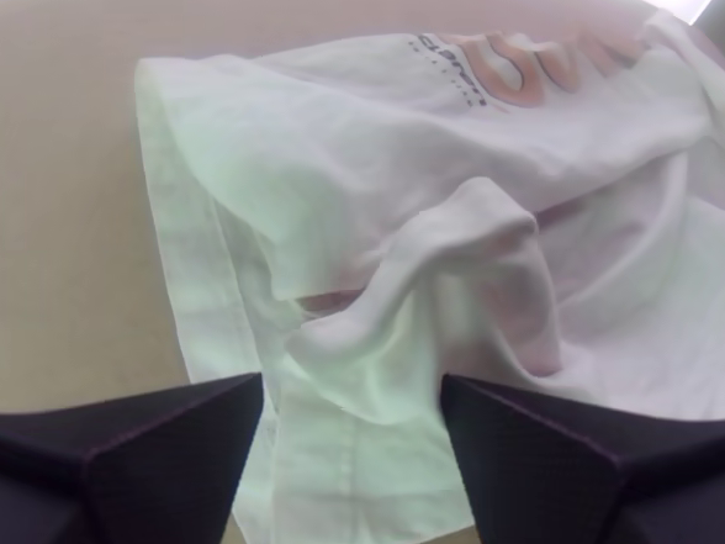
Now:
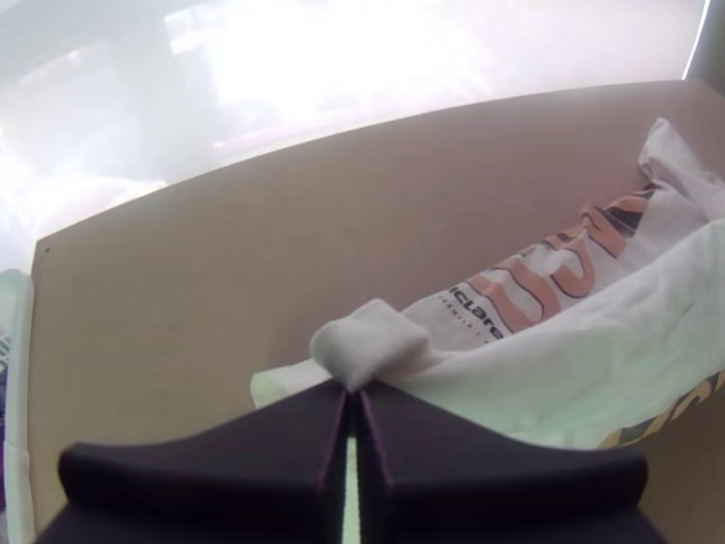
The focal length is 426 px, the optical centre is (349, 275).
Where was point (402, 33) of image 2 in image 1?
out of view
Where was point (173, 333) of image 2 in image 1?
[48, 65]
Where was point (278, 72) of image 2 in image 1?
out of view
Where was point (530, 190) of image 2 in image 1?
[512, 13]
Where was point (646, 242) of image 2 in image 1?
[640, 81]
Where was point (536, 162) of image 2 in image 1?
out of view
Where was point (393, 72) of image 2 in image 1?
out of view
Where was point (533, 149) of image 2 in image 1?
out of view
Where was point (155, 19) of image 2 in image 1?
out of view
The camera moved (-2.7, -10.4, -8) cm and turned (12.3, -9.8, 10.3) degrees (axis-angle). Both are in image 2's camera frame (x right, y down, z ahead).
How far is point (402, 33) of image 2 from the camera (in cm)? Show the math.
In image 1: out of view, so can't triangulate
Depth ≈ 61.3 cm
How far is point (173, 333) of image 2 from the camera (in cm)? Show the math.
In image 1: (48, 65)
Lens distortion: too large to triangulate
Depth ≈ 33.7 cm
